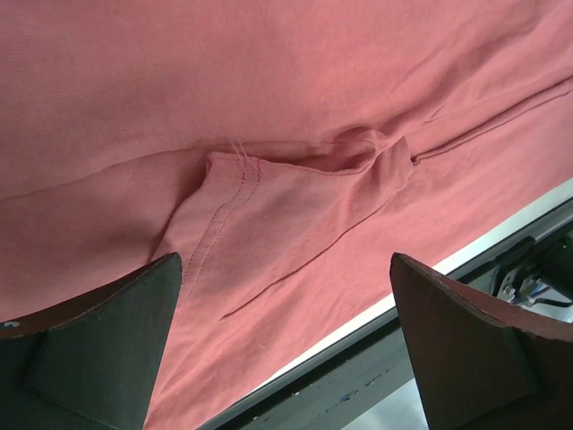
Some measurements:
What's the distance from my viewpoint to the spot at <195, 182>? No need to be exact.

14 cm from the camera.

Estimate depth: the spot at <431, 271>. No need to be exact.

12 cm, roughly.

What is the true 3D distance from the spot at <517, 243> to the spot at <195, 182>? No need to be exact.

41 cm or so.

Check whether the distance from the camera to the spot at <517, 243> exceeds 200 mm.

Yes.

